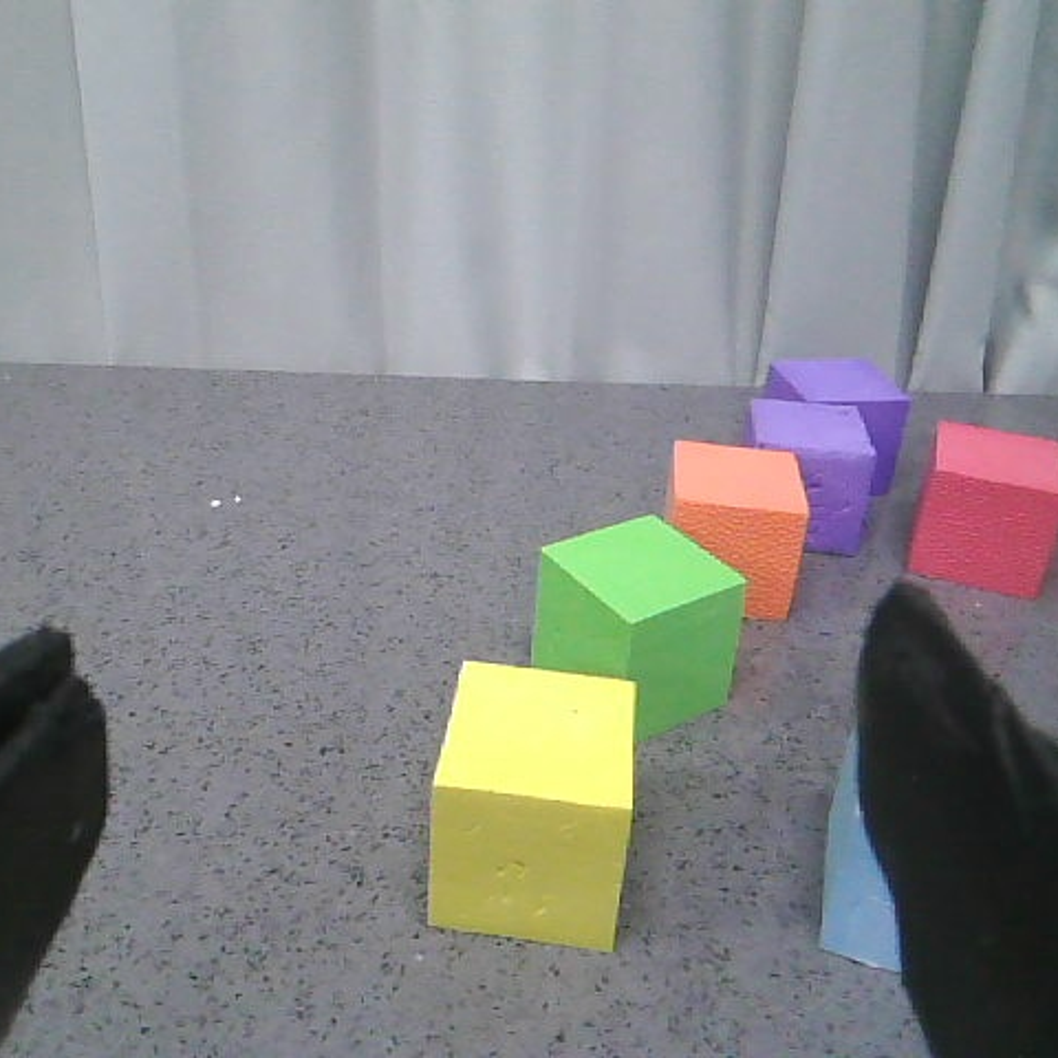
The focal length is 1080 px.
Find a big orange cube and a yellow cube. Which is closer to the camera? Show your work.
Big orange cube: at (739, 501), depth ≈ 48.7 cm
Yellow cube: at (534, 781), depth ≈ 32.4 cm
Comparison: 32.4 < 48.7
Closer: yellow cube
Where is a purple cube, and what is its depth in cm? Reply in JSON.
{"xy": [856, 384], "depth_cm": 61.5}
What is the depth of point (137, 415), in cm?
67.2
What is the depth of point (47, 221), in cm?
69.8
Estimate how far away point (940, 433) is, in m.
0.56
